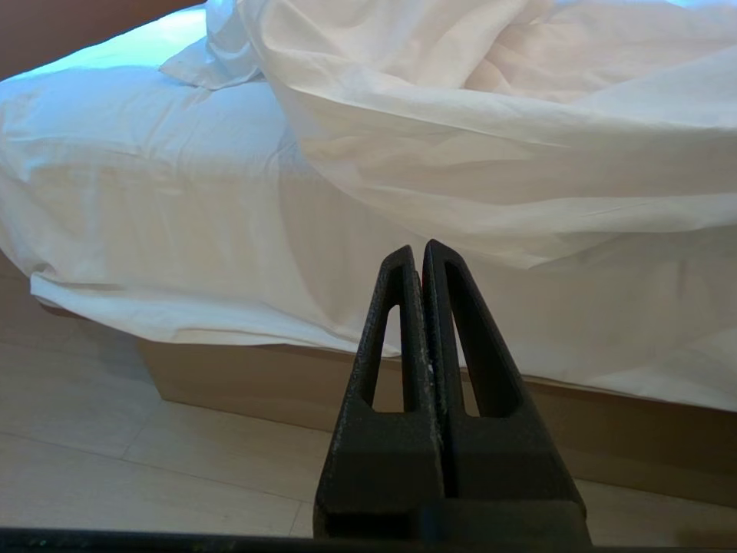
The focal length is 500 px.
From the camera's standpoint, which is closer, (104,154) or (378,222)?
(378,222)

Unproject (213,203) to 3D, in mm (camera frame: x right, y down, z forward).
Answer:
(-175, -83, 573)

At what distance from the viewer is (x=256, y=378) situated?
0.834m

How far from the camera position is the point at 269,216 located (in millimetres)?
560

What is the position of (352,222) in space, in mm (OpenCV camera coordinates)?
(-16, -57, 530)

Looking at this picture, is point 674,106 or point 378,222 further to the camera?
point 378,222

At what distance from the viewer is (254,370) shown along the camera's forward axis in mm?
818

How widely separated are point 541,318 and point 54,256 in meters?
0.638

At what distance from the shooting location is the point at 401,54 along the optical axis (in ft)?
1.179

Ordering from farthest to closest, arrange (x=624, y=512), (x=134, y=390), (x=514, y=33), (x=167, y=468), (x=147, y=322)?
(x=134, y=390) → (x=167, y=468) → (x=624, y=512) → (x=147, y=322) → (x=514, y=33)

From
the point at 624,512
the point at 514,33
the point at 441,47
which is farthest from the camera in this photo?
the point at 624,512

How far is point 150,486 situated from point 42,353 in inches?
17.78

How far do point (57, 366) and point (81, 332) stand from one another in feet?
0.308

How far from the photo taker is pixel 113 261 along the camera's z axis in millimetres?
673

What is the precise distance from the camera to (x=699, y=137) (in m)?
0.245

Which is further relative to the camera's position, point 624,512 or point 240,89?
point 624,512

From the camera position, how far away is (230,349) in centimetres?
78.9

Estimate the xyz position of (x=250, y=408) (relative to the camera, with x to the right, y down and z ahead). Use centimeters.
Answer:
(-21.2, 23.7, 90.4)

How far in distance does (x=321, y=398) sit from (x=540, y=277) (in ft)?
1.501

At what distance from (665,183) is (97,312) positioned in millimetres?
684

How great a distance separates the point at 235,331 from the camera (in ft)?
2.093

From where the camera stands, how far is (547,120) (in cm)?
25.7

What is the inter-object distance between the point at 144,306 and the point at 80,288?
0.343 feet
